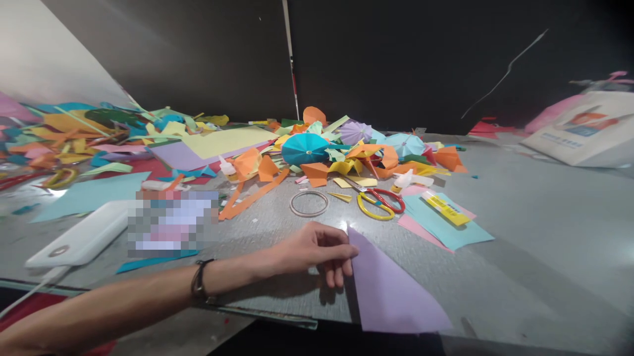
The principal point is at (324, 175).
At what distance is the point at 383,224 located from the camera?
0.328 metres

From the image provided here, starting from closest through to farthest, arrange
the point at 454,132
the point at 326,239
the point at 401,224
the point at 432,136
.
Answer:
the point at 326,239, the point at 401,224, the point at 432,136, the point at 454,132

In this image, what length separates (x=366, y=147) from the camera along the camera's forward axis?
16.10 inches

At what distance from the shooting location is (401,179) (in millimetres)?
364

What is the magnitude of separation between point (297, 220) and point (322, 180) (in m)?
0.155

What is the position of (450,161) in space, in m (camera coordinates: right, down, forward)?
(0.400, -0.061, 0.511)

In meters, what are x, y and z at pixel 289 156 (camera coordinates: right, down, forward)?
(-0.096, -0.071, 0.433)

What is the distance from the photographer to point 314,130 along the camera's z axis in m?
0.511

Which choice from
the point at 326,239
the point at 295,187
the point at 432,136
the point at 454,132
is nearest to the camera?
the point at 326,239

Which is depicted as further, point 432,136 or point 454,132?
point 454,132

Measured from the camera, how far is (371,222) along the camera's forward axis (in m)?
0.330

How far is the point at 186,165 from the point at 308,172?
386 mm

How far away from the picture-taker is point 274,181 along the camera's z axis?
16.90 inches

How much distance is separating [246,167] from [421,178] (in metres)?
0.451

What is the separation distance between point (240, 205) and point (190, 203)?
9.2 cm

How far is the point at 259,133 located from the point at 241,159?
13.74 inches

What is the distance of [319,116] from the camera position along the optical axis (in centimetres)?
71.2

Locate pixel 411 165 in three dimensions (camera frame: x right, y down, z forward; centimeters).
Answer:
(25.0, -4.0, 46.5)

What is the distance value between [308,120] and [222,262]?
0.648 m

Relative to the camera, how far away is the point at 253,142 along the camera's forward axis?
0.615 m

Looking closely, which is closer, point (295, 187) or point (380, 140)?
point (295, 187)

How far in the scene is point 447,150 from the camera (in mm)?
546

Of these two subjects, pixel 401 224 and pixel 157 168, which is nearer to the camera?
pixel 401 224
